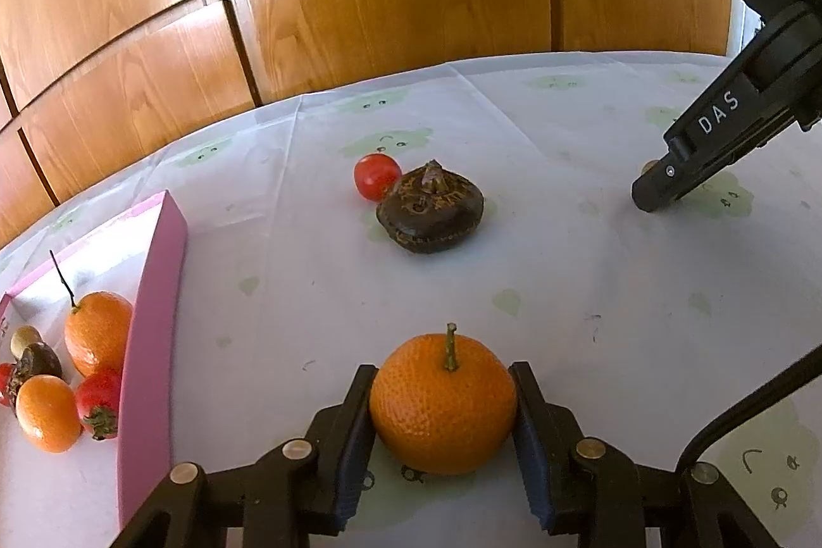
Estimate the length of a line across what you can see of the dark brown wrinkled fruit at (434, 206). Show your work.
True size ≈ 4.5 cm
Endpoints: (392, 240), (468, 180)
Size in the image = √((468 - 392)² + (240 - 180)²) = 97 px
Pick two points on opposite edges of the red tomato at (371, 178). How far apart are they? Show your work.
True size ≈ 2.7 cm
Endpoints: (359, 194), (389, 156)
Size in the image = √((389 - 359)² + (194 - 156)²) = 48 px
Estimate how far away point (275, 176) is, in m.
0.248
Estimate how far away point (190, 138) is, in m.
0.352
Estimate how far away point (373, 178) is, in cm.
19.9
